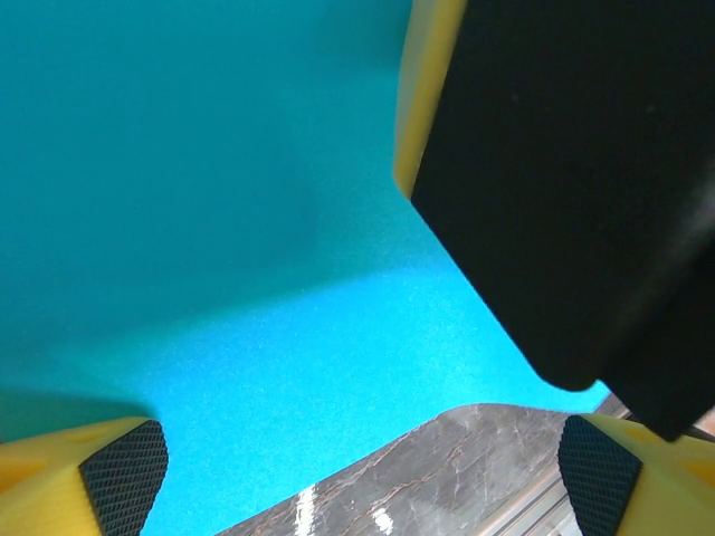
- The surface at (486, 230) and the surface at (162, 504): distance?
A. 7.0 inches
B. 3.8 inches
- B
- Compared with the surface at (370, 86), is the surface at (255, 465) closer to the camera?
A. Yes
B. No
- B
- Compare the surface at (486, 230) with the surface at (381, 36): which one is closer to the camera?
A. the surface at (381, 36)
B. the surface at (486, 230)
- B
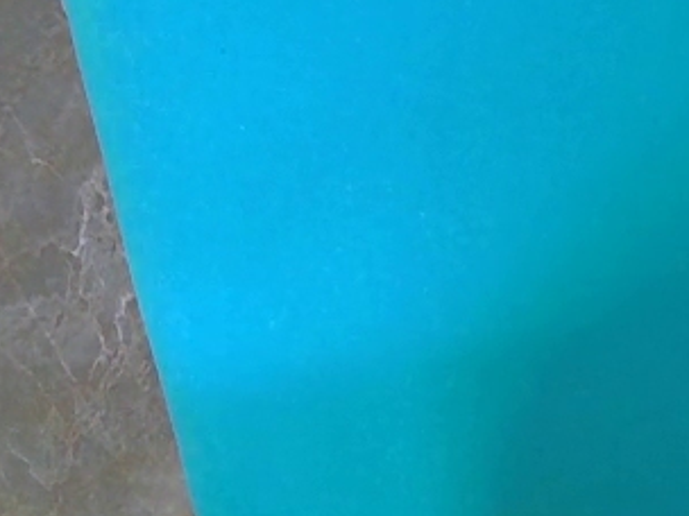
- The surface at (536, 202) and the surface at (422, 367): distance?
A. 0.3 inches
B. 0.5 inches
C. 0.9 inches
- C
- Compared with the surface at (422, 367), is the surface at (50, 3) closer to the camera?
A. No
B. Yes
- A
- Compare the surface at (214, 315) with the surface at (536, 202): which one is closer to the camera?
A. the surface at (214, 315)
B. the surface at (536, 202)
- B
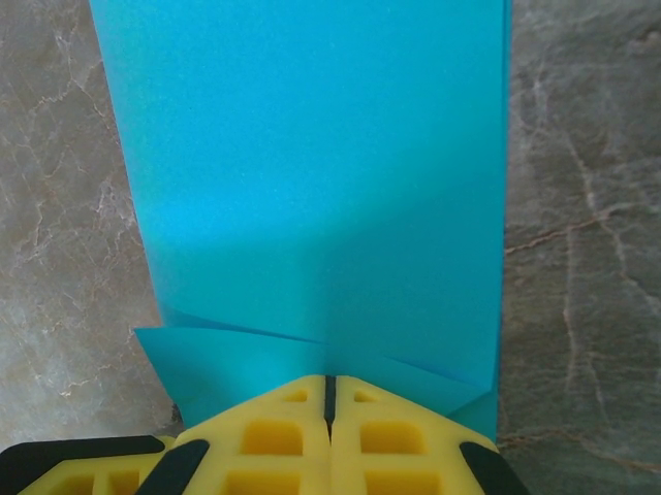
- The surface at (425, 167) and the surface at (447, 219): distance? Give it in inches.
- 0.4 inches
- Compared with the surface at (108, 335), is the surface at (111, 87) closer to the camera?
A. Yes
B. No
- A
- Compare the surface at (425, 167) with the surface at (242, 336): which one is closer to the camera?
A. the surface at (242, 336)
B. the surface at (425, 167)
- B
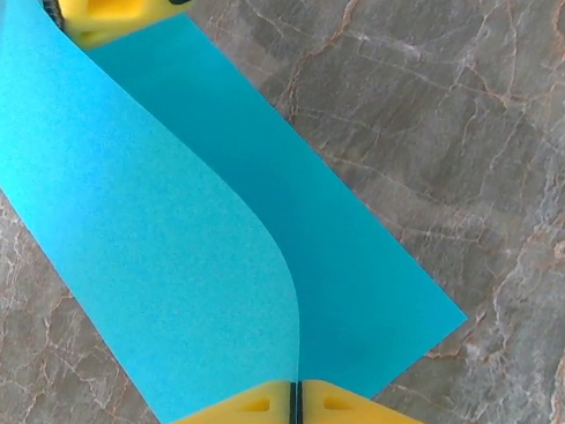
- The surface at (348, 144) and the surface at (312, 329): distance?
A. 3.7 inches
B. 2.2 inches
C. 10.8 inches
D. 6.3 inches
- B
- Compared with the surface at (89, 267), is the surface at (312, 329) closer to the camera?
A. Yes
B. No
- A
